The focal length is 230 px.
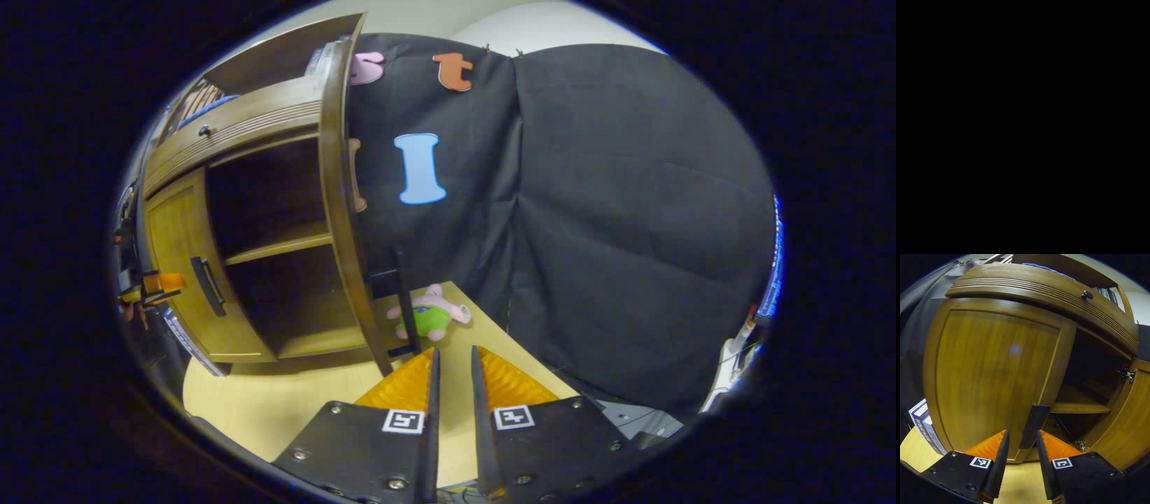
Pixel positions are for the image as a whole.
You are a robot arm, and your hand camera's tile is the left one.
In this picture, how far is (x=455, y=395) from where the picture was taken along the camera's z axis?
393mm

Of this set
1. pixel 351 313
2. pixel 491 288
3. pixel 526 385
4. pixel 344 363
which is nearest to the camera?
pixel 526 385

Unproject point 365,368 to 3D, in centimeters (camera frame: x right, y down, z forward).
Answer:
(-20.9, 31.4, 46.7)

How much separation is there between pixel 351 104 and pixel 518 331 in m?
1.494

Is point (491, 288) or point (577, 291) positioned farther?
point (491, 288)

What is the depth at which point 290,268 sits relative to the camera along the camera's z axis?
1.969ft

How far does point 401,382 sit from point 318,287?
0.719 meters

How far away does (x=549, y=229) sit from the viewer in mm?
869

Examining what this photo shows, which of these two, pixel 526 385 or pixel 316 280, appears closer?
pixel 526 385

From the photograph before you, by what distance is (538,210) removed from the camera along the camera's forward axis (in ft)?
2.969

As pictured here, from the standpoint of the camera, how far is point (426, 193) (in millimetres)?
838

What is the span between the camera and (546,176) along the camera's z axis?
830 mm

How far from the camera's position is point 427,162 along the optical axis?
0.807 m

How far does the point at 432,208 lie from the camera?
2.860 ft

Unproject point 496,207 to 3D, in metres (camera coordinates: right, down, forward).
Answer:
(0.211, -0.254, 0.972)

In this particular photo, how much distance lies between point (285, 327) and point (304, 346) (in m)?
0.116

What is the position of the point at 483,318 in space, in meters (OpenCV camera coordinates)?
(0.109, 0.215, 0.666)

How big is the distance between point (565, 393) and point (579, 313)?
557 mm

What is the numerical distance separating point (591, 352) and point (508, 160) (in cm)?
104.6

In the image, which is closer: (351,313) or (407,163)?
(351,313)

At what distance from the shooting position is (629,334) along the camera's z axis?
1.978 ft

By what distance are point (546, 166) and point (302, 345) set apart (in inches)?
43.70

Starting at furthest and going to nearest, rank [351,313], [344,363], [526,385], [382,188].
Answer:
[382,188], [351,313], [344,363], [526,385]
